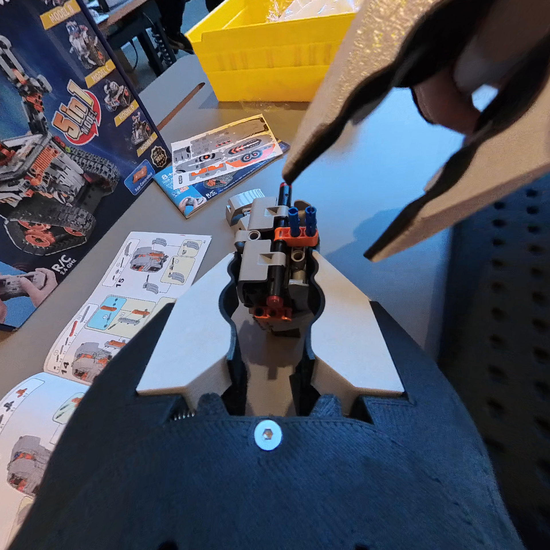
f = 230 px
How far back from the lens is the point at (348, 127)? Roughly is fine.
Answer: 34 centimeters
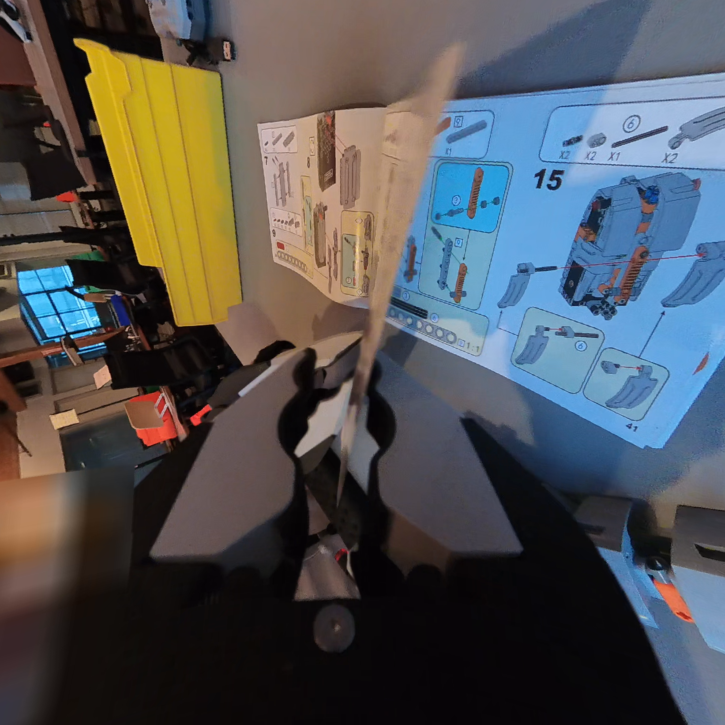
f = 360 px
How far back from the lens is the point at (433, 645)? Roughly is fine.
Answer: 5 centimeters
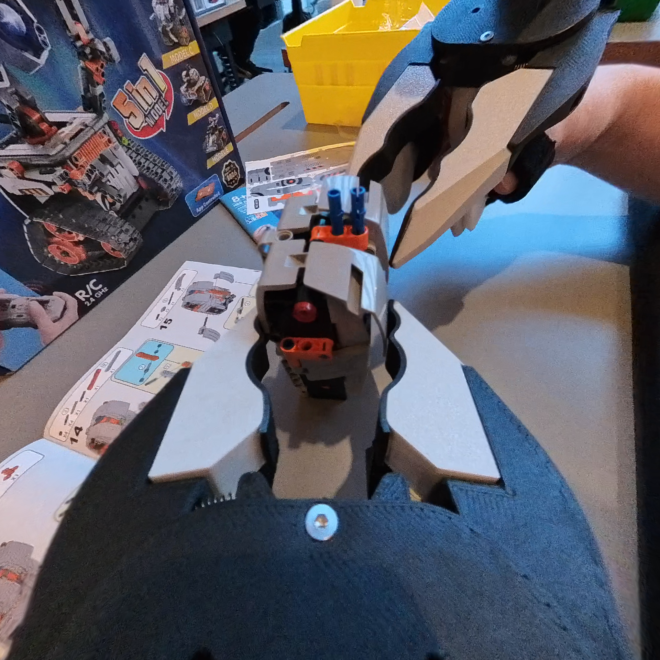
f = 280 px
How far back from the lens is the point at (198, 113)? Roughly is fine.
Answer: 28 centimeters
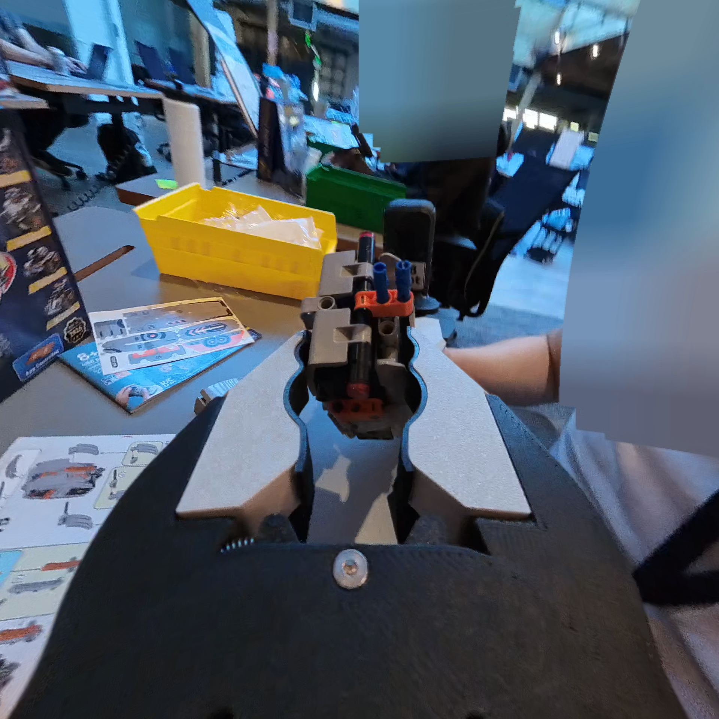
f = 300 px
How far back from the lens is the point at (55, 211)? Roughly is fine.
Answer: 208 centimeters
